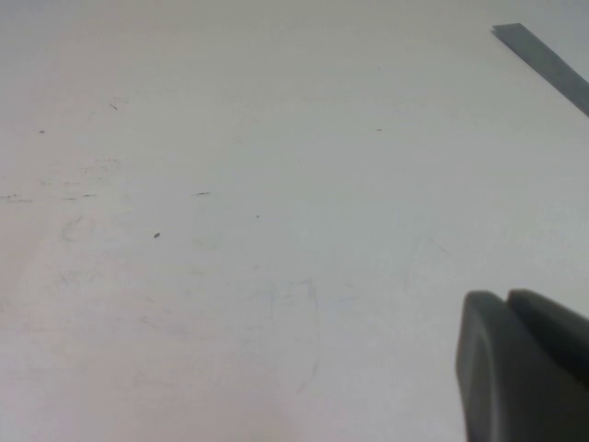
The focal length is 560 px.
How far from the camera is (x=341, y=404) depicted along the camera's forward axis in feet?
0.843

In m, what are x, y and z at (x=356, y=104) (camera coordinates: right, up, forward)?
(0.051, 0.104, 0.451)

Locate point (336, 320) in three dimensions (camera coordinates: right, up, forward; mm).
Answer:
(23, -46, 292)

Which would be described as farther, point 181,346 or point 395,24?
point 395,24

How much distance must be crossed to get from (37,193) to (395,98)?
0.279m

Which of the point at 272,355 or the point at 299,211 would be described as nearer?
the point at 272,355

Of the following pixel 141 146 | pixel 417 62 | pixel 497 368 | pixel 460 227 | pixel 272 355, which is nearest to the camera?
pixel 497 368

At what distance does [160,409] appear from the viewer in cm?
25.9

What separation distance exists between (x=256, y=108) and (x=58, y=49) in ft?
0.760

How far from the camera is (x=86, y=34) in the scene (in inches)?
22.24

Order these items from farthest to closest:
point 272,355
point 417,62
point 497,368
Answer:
point 417,62, point 272,355, point 497,368

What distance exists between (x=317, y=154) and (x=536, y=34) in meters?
0.282

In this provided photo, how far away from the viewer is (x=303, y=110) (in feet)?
1.466

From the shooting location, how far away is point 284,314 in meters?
0.297

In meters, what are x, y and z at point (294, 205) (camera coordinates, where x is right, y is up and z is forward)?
(0.001, 0.018, 0.362)

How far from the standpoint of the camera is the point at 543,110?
1.427 feet

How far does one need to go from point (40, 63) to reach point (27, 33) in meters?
0.082

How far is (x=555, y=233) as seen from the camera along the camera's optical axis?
1.094 ft

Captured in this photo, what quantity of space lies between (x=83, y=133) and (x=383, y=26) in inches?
12.21

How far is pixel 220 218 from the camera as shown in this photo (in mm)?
354

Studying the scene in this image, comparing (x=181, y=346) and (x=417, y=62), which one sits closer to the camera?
(x=181, y=346)

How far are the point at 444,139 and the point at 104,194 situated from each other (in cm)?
24.4

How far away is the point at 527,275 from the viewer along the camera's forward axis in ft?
1.018
